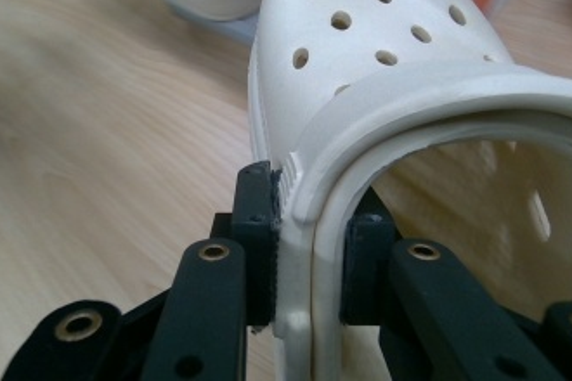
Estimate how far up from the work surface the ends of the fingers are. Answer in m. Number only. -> 0.099
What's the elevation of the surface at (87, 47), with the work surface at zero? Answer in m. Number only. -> 0.000
